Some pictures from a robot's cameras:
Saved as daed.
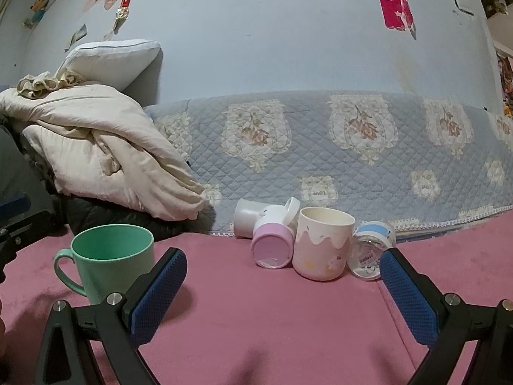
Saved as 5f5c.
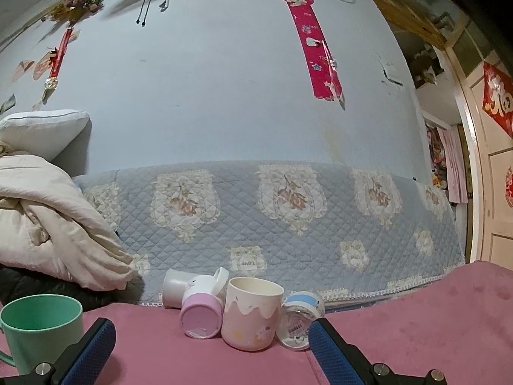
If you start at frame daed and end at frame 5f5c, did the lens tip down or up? Up
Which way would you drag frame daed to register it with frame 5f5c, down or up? Down
